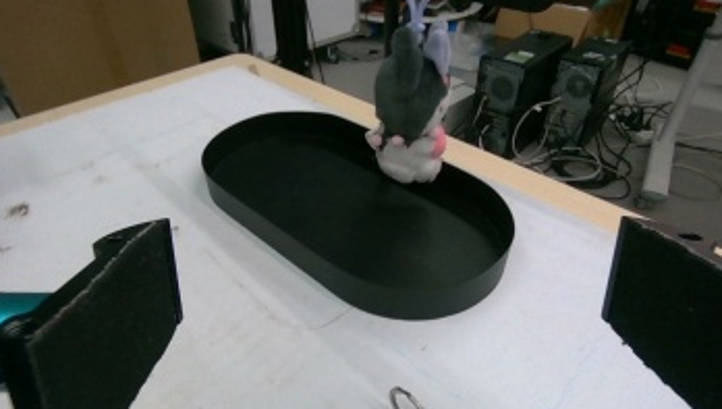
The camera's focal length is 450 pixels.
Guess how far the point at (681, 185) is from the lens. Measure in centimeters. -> Approximately 161 centimeters.
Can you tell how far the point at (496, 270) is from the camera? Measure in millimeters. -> Around 307 millimeters.
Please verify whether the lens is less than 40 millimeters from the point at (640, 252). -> No.
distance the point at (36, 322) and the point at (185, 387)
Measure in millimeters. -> Around 231 millimeters.
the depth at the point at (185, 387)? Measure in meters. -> Its depth is about 0.26 meters.
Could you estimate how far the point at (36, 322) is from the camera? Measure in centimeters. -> Close to 6 centimeters.
